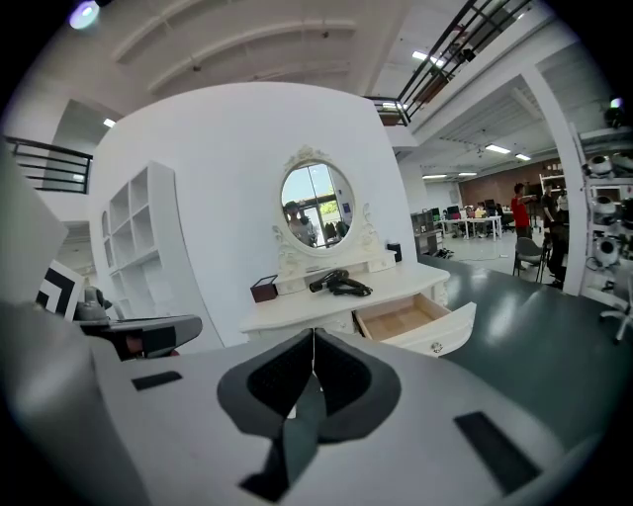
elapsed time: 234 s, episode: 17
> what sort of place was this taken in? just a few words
a big indoor workspace
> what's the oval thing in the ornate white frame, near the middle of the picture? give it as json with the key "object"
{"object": "mirror"}
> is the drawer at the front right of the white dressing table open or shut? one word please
open
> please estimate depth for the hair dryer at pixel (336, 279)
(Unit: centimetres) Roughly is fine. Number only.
71
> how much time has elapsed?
234 seconds
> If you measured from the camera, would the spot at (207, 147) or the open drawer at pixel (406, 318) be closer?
open drawer at pixel (406, 318)
